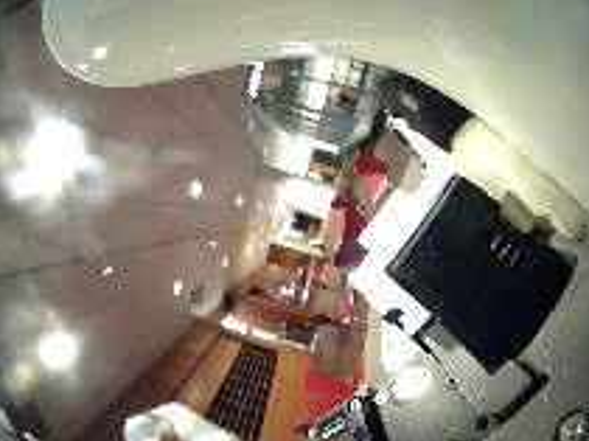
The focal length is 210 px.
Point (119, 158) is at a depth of 1.96 m.
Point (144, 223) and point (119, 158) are 0.97 m apart.
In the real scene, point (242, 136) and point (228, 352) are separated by 4.58 m, point to point.
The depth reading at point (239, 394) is 2.92 m.
